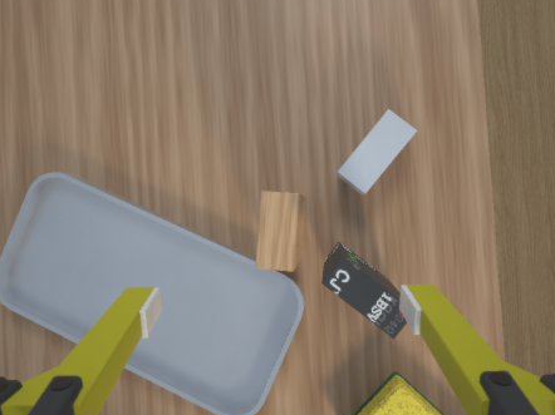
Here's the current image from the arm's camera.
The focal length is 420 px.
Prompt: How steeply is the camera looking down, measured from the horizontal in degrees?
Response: 83

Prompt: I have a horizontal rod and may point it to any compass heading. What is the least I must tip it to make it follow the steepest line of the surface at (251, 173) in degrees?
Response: 0

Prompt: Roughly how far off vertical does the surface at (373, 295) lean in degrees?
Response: 90

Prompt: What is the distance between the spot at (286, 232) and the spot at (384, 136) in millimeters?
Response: 101

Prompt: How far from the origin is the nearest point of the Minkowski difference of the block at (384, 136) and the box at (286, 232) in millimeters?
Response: 29

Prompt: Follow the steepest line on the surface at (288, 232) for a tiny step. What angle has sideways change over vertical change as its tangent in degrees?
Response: 89

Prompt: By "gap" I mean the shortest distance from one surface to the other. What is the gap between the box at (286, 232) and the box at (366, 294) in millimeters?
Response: 17

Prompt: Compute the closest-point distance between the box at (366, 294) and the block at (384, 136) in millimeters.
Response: 40

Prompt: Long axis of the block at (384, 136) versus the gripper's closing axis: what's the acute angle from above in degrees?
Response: 50

